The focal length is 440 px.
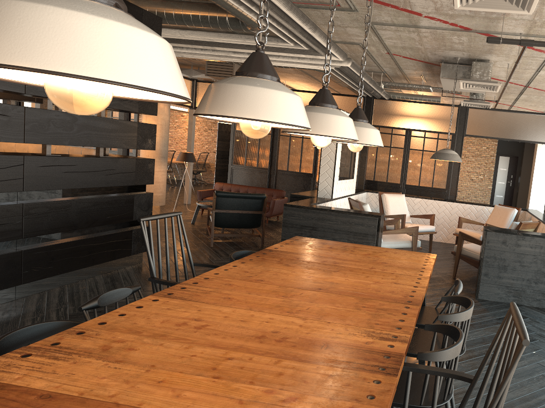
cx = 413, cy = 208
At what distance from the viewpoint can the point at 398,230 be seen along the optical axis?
5826 millimetres

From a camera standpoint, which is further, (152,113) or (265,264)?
(152,113)

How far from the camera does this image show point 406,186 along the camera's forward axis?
10.4 m

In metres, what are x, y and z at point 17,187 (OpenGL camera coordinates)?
(-3.13, 0.16, -3.50)

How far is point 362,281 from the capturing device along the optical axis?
8.19 feet

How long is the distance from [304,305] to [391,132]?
8579 millimetres

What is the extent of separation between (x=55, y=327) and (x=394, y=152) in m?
8.85

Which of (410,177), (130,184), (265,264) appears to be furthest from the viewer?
(410,177)

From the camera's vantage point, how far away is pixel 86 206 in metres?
4.17

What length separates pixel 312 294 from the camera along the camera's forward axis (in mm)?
2179

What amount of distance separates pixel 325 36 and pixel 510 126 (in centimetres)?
499

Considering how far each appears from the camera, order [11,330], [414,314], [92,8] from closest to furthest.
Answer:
[92,8], [414,314], [11,330]

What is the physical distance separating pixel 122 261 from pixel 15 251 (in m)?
1.26

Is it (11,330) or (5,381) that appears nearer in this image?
(5,381)

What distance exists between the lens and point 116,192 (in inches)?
181

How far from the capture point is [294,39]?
5.05 m

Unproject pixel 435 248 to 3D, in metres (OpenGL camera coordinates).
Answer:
(0.40, -0.71, -7.88)

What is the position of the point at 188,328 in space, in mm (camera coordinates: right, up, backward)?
(-827, -444, -1632)

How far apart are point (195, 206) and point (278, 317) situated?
8824 mm

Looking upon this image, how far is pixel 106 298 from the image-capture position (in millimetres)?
2069

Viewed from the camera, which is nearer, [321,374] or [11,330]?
[321,374]

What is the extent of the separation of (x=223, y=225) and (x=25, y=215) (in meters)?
2.80

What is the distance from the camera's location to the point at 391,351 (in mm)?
1623
